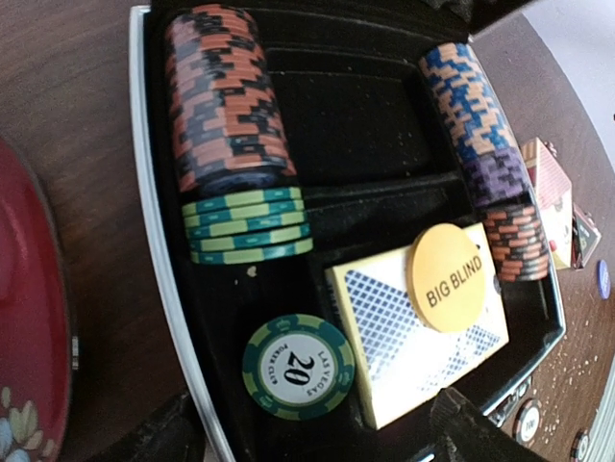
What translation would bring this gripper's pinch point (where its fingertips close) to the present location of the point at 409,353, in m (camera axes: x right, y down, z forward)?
(0.033, -0.012, 0.018)

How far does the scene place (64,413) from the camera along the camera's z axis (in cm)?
7.2

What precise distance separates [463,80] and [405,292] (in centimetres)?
12.3

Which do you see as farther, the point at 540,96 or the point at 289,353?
the point at 540,96

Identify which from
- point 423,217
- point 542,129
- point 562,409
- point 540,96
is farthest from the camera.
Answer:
point 540,96

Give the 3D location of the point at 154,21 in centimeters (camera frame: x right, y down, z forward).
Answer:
(-6.1, -8.2, 9.1)

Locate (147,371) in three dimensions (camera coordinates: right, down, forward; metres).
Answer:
(-0.062, 0.047, 0.101)

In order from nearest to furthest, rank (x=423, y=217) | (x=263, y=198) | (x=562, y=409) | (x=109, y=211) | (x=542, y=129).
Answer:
(x=263, y=198), (x=109, y=211), (x=423, y=217), (x=562, y=409), (x=542, y=129)

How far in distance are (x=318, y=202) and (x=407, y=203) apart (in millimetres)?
51

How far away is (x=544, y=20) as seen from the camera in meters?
0.40

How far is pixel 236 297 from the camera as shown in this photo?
0.11 metres

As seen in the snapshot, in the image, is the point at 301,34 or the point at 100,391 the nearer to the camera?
the point at 100,391

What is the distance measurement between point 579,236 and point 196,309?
34.3 cm

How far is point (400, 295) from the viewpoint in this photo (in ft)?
0.38

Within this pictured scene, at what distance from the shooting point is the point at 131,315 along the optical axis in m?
0.10

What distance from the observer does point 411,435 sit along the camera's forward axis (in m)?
0.11

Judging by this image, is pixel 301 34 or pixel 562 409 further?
pixel 562 409

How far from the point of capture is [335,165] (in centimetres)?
14.2

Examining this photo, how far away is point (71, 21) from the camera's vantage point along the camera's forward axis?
4.25 inches

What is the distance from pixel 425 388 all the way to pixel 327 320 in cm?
5.0

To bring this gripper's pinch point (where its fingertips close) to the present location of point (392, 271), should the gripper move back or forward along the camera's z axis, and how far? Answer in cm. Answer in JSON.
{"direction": "forward", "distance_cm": 2.2}

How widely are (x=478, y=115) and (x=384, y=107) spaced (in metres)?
0.05

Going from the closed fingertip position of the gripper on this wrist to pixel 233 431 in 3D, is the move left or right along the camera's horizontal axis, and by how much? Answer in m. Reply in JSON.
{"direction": "left", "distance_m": 0.025}

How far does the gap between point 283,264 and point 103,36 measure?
14.5cm

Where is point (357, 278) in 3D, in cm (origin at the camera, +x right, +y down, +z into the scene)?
(1.4, 1.2, 10.9)

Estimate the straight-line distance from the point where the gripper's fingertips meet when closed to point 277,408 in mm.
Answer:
13

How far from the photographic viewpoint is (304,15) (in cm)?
11.5
